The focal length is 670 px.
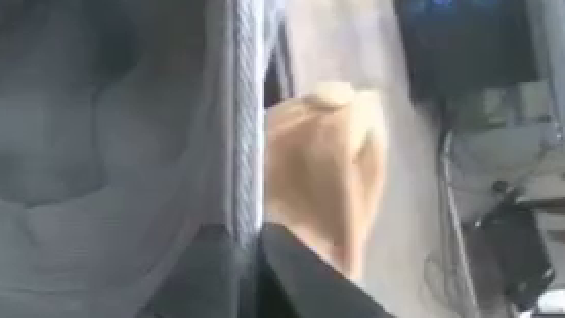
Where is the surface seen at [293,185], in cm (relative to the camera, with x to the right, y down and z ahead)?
(0.4, 1.1, 26.7)

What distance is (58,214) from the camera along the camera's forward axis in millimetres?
179

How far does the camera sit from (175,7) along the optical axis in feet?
0.581

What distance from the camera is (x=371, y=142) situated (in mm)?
299

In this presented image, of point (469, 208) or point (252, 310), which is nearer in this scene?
point (252, 310)

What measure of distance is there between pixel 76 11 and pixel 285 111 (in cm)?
11.0

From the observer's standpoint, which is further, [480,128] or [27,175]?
[480,128]

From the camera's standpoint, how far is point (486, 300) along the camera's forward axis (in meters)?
3.227

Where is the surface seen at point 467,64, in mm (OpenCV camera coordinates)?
(720, -373, 2766)

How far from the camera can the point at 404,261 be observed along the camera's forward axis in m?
2.622

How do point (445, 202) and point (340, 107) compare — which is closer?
point (340, 107)

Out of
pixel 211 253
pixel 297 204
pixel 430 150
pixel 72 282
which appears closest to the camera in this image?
pixel 211 253

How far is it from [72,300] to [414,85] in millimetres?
2769

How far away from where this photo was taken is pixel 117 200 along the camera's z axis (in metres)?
0.175

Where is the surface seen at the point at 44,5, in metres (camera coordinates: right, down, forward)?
(-0.072, -0.046, 0.193)

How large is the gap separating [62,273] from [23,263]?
13mm

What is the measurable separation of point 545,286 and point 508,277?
1.074 ft

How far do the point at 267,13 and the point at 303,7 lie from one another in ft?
6.931

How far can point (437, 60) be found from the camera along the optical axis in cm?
280.8

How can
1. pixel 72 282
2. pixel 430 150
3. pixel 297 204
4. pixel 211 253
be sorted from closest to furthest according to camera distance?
1. pixel 211 253
2. pixel 72 282
3. pixel 297 204
4. pixel 430 150

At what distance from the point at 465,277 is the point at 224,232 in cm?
315.4

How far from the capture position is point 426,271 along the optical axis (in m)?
2.770

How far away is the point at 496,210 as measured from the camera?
3384 mm
